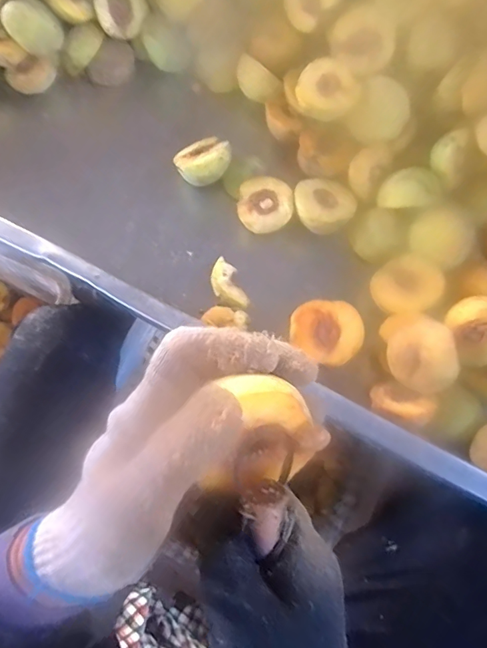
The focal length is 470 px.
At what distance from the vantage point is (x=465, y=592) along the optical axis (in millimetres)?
372

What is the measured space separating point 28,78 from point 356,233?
423 mm

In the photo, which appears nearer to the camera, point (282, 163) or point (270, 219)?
point (270, 219)

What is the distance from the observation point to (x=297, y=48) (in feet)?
1.642

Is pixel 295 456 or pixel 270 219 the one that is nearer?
pixel 295 456

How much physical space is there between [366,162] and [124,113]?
12.07 inches

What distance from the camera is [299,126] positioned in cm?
50.6

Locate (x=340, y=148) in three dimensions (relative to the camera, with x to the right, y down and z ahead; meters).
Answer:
(0.099, -0.181, 0.493)

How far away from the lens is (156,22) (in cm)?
54.2

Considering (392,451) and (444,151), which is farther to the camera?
(444,151)

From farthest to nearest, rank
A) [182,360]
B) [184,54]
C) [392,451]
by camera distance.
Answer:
[184,54] > [392,451] > [182,360]

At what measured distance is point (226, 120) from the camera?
56.1cm

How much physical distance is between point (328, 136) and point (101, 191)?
0.261 metres

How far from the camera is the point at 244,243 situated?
52.7cm

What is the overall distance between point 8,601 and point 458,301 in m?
0.411

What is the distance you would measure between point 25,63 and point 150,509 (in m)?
0.565

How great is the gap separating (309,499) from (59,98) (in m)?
0.646

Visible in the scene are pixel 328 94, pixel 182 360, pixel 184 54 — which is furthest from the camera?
pixel 184 54

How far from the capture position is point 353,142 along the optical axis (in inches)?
19.13

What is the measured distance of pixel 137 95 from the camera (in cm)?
58.7

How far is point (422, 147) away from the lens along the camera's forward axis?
1.629ft

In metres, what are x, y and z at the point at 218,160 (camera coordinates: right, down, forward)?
(-0.027, -0.168, 0.487)

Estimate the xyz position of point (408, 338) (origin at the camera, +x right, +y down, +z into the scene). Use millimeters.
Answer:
(141, 13, 413)
